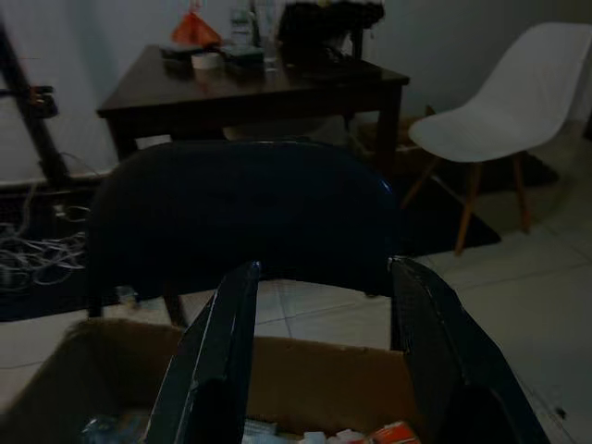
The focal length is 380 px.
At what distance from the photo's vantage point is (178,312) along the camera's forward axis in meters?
1.055

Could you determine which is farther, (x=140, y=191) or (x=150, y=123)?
(x=150, y=123)

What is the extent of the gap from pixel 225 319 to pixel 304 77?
35.98 inches

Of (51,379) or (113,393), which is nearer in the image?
(51,379)

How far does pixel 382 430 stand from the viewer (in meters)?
0.420

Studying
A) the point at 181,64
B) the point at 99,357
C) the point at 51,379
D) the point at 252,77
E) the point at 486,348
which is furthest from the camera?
the point at 181,64

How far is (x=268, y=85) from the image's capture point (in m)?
0.873

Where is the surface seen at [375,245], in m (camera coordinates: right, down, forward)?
(0.099, 0.032, 0.470)

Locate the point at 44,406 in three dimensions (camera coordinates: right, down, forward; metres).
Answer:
(-0.262, 0.195, 0.396)

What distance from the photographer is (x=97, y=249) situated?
1.622ft

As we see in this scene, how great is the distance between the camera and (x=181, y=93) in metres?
0.862

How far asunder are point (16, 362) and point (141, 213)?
89.2cm

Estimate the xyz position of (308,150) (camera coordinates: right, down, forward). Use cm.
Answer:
(1.6, -8.7, 47.6)

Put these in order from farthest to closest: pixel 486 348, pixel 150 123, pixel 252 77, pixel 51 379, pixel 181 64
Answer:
pixel 181 64
pixel 252 77
pixel 150 123
pixel 51 379
pixel 486 348

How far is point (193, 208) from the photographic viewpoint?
1.602ft

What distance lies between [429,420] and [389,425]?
1.328ft

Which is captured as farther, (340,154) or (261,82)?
(261,82)

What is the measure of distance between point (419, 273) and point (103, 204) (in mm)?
488

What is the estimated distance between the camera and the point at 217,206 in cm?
48.7

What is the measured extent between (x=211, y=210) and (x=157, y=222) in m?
0.073

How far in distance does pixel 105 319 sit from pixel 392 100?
2.479ft

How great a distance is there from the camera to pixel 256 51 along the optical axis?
1.047 m

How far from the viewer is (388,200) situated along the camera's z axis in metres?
0.463
